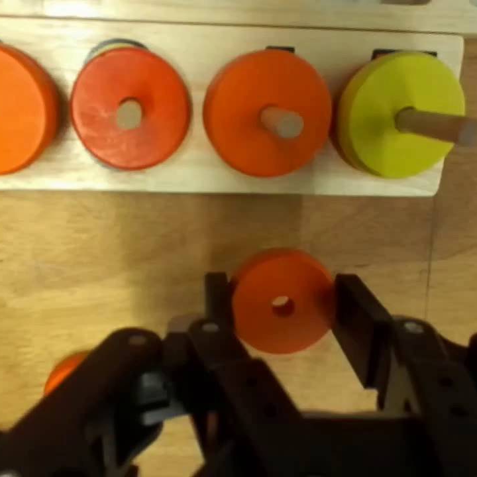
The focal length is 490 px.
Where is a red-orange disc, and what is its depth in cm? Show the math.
Position in the image: (127, 75)
Edges: (130, 48), (130, 169)
Span in the image = 169 − 48 = 121 px
Real span ≈ 3.6 cm
Distance from the camera = focal length × real span / span in the image = 490 × 3.6 / 121 = 14.6 cm
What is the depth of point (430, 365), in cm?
10.3
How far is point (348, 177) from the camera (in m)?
0.169
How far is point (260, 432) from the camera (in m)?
0.082
